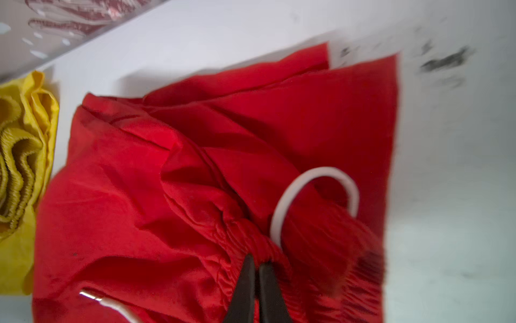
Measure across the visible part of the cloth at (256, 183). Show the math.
Actual size: about 27.3 cm
Opposite edges: (50, 182), (387, 184)
Size in pixels = sqrt((387 - 50)^2 + (184 - 182)^2) = 337 px
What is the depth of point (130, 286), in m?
0.146
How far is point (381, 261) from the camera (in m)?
0.116
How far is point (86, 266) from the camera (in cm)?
15.7
